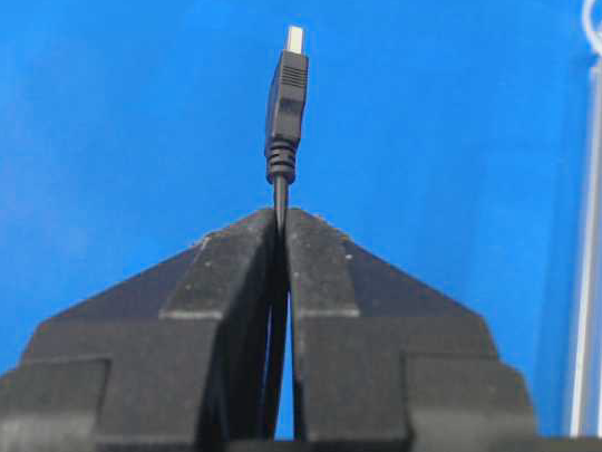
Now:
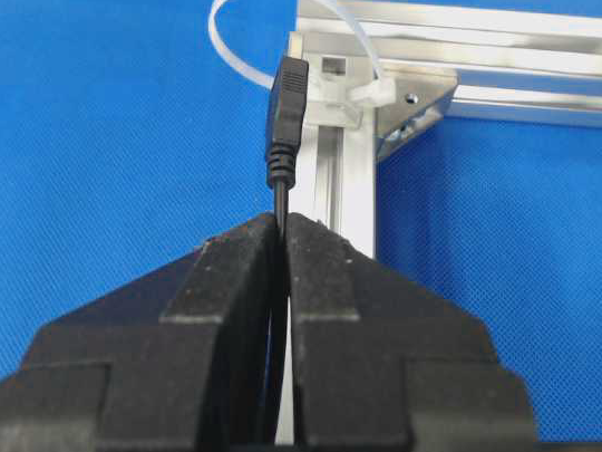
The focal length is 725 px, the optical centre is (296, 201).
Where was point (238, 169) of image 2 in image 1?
[549, 131]
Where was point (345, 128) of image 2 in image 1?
out of view
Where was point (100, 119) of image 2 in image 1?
[429, 69]
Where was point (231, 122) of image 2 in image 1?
[543, 91]
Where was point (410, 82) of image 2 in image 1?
out of view
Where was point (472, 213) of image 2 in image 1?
out of view
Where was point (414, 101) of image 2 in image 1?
out of view
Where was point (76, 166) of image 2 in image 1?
[408, 104]
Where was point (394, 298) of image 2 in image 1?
on the gripper
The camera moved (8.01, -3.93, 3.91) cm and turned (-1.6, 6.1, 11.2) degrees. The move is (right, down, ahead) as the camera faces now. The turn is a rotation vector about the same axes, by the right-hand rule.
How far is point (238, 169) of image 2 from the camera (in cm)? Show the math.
In image 1: (549, 131)
Lens distortion: small
Without the rotation = (549, 131) rotated by (1.6, -6.1, -11.2) degrees = (447, 74)
Parallax in x = 447 - 238 = 209 px
Pixels from centre = 447 - 296 = 151 px
Depth = (focal length * move right - pixels from centre * move ahead) / parallax = (725 * 8.01 - 151 * 3.91) / 209 = (5807.25 - 590.41) / 209 = 5216.84 / 209 = 25.0 cm
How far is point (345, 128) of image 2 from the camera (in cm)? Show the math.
In image 1: out of view, so can't triangulate
Depth ~ 22.6 cm
